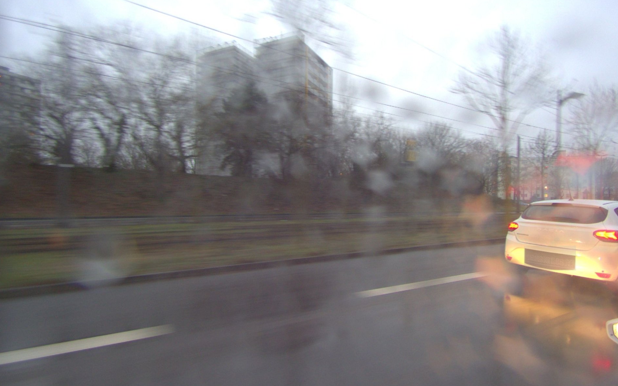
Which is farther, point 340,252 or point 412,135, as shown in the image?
point 412,135

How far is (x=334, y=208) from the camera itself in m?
34.5

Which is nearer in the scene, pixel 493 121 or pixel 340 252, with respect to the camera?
pixel 340 252

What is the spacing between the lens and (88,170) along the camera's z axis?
91.7 ft

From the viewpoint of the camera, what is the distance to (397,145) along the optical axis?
12260mm

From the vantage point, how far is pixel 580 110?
17919mm

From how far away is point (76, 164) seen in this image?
28313mm

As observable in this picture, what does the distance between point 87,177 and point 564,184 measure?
31264 millimetres

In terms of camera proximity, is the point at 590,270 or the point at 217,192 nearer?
the point at 590,270

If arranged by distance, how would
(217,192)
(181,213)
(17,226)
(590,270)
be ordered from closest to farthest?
(590,270) → (17,226) → (181,213) → (217,192)

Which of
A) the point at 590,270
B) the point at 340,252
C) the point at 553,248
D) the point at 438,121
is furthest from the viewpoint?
the point at 438,121

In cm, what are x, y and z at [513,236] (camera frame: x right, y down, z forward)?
(341, 70, 532)

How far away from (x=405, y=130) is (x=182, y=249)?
886cm

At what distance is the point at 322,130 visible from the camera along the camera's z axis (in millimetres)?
28519

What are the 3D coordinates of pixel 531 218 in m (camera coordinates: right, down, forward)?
(3.59, 0.39, 5.14)

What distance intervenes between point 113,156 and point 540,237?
106 ft

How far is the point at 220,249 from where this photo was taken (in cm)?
700

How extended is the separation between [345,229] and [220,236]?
4.80m

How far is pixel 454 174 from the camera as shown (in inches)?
2444

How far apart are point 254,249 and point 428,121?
8047 millimetres

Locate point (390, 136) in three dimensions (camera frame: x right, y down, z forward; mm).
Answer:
(3147, -2087, 12325)

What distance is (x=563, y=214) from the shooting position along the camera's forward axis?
16.0 ft

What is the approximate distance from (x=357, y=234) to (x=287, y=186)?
78.1 ft
